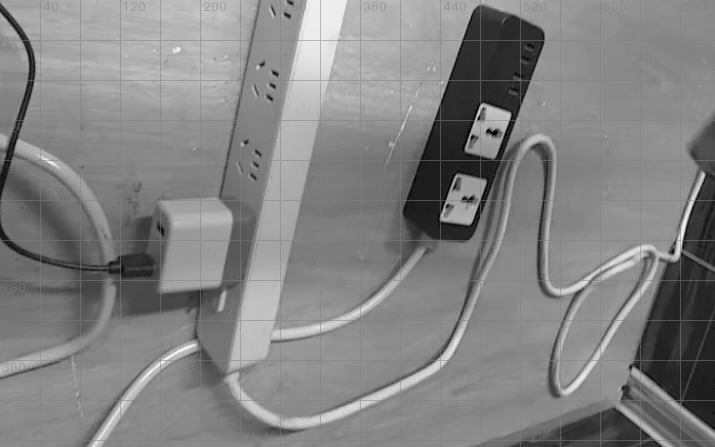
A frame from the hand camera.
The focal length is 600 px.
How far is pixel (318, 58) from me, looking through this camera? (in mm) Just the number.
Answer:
310
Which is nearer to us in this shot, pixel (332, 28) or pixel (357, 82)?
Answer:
pixel (332, 28)
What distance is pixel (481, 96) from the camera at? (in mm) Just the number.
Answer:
401
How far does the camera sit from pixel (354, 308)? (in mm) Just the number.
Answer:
463
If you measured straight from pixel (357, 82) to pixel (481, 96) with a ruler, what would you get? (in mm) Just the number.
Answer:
88
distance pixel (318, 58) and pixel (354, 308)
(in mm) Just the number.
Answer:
206
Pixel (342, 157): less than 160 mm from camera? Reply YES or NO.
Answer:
NO
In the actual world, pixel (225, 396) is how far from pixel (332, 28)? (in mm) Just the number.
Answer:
247
